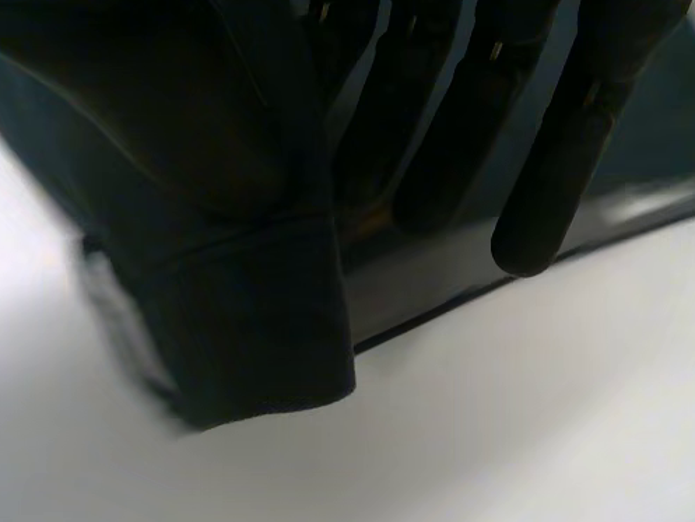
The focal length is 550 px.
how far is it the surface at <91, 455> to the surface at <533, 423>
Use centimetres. ~16.3 centimetres
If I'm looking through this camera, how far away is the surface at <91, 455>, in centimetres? ~16.7 centimetres
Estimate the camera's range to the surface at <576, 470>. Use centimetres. ~22.2 centimetres
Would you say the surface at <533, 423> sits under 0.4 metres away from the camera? yes
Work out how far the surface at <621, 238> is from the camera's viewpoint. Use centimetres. ~26.8 centimetres
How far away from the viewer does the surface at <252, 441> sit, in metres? ~0.183 metres
